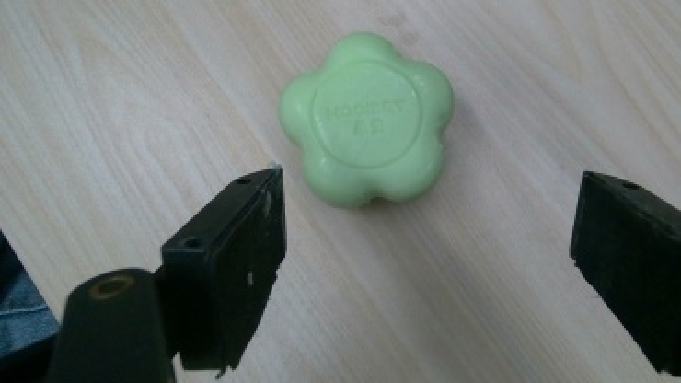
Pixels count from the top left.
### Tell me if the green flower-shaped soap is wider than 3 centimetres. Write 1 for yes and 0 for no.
1

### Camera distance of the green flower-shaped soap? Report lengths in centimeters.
13.9 centimetres.

